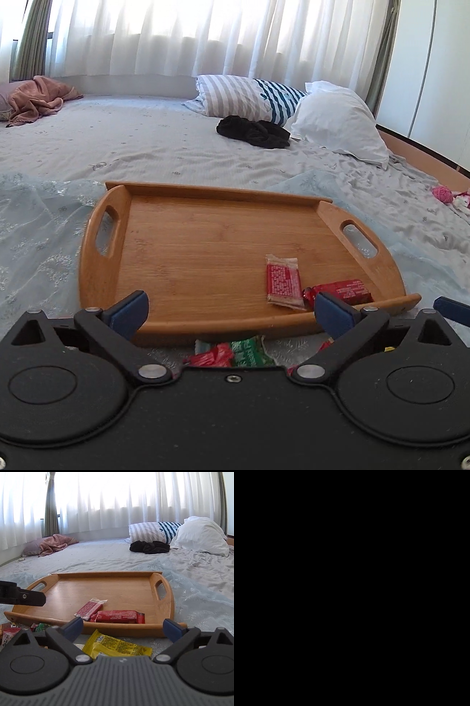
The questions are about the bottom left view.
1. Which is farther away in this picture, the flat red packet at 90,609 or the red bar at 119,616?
flat red packet
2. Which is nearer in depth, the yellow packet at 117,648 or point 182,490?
yellow packet at 117,648
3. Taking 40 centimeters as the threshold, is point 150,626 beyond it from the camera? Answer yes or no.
no
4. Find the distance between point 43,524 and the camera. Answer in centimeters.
145.5
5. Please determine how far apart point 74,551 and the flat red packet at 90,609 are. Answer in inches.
35.0
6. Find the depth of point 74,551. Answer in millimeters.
1031
